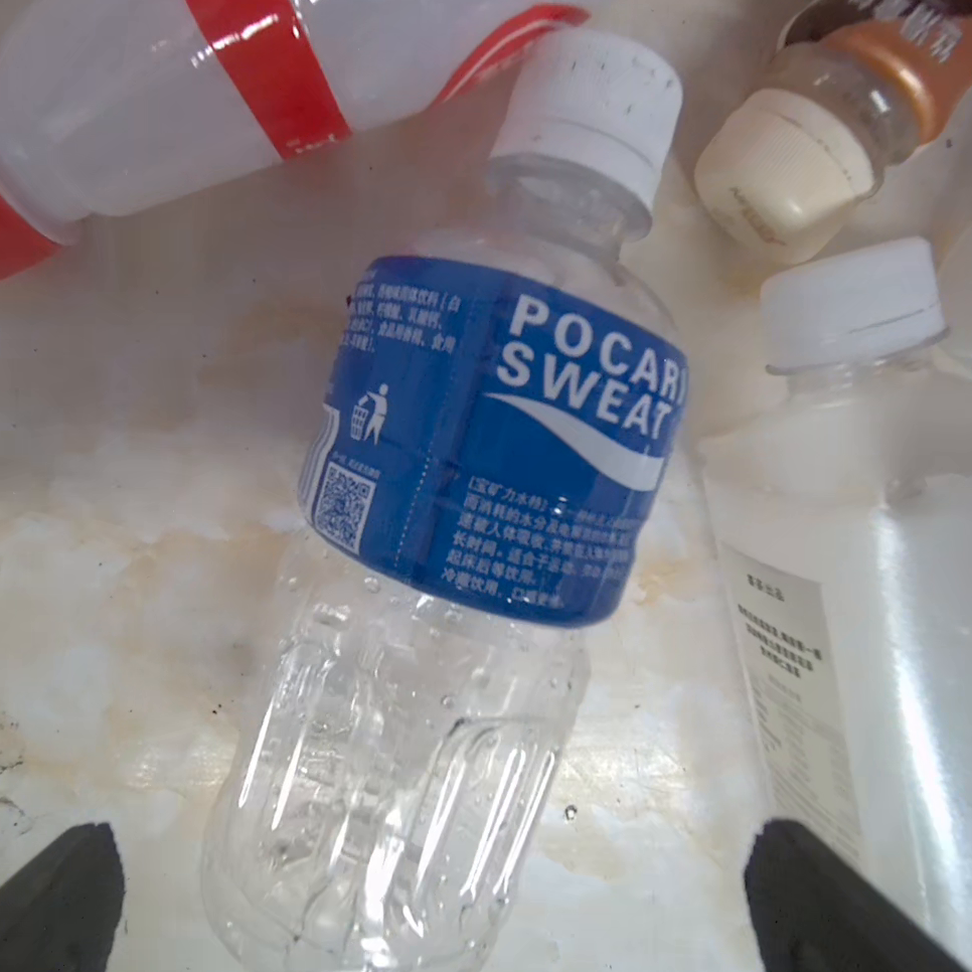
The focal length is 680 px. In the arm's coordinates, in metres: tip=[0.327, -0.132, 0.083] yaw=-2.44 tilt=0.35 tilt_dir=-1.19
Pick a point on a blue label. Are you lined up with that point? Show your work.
Blue label: pixel (501, 403)
Going straight down, the gripper lands at: (408, 785)
Error right in the picture ≈ 0.013 m
Error up in the picture ≈ 0.061 m
Picture right, in the arm's axes = (cos(yaw), sin(yaw)) = (cos(-2.44), sin(-2.44)) = (-0.764, -0.645)
Picture up, in the arm's axes = (-sin(yaw), cos(yaw)) = (0.645, -0.764)
Move = error right × picture right + error up × picture up = 0.013 × (-0.764, -0.645) + 0.061 × (0.645, -0.764) = (0.029, -0.055) m
Goal = tip + move = (0.327, -0.132) + (0.029, -0.055) = (0.356, -0.187) m
Length of the move = √(0.029² + (-0.055)²) = 0.062 m
Lined up (within 0.02 m)? 0.062 ≥ 0.02, so no
